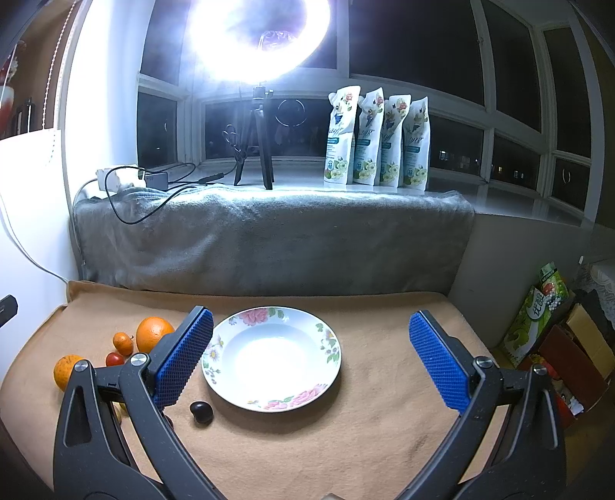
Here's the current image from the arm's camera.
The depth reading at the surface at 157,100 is 68.3 cm.
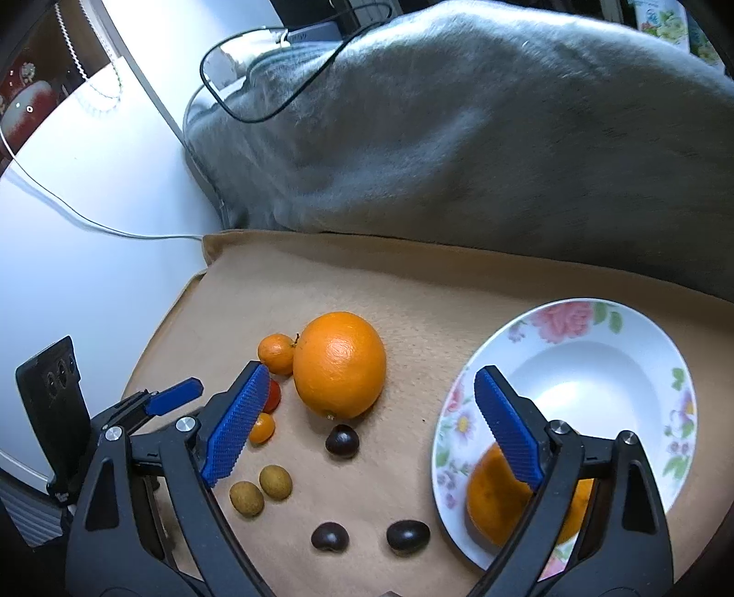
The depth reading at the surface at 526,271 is 19.0 cm.
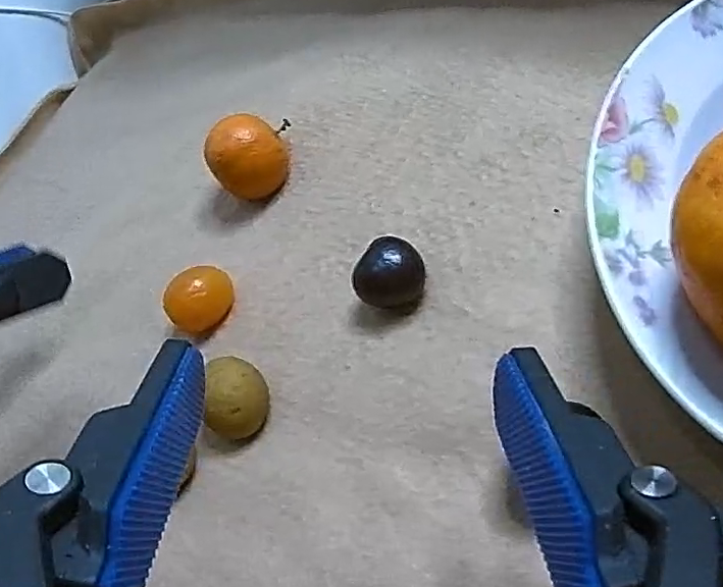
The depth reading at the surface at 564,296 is 18.1 cm.
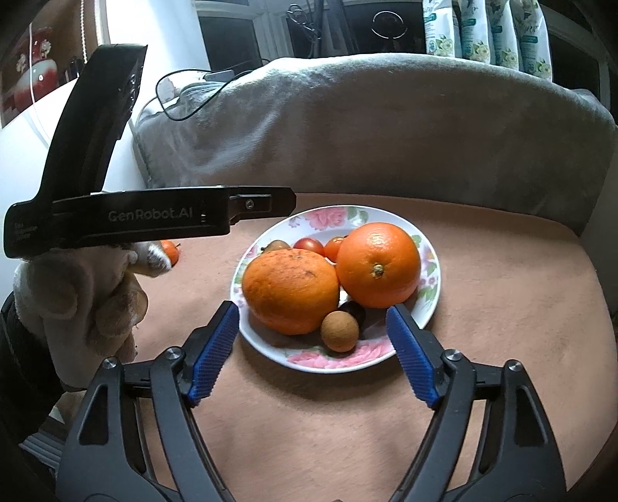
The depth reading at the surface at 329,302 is 15.6 cm.
